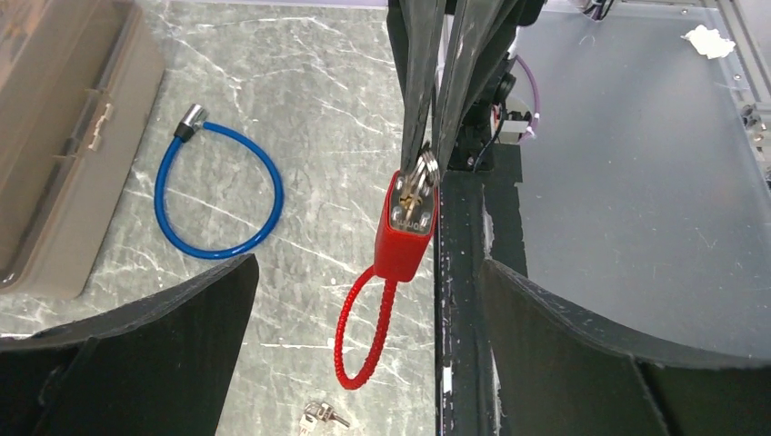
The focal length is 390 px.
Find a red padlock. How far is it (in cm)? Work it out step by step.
Position in the image: (405, 229)
Opposite edges: (379, 222), (431, 235)
Apparent size = sqrt((431 - 379)^2 + (235 - 222)^2) = 54 px
True size ≈ 2.0 cm
Distance from the camera = focal length * true size / apparent size = 390 * 2.0 / 54 = 14.4 cm
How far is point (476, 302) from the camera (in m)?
0.51
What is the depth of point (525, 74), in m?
0.66
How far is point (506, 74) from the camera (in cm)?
49.6
